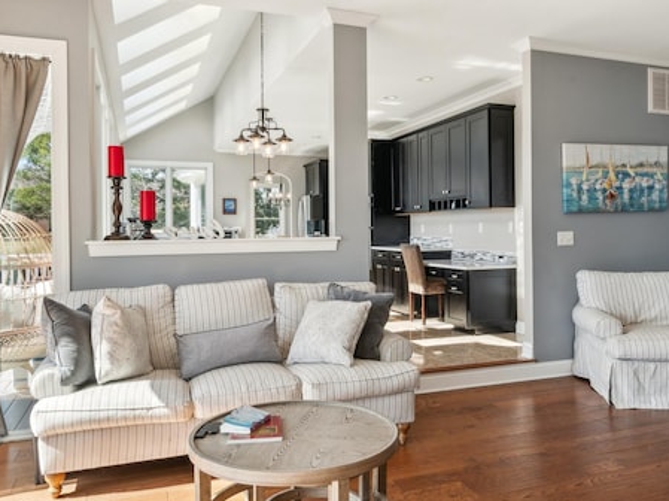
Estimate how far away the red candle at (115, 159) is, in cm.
342.6
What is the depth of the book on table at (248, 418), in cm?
222.9
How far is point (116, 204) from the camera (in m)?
3.509
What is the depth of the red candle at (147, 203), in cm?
351.6
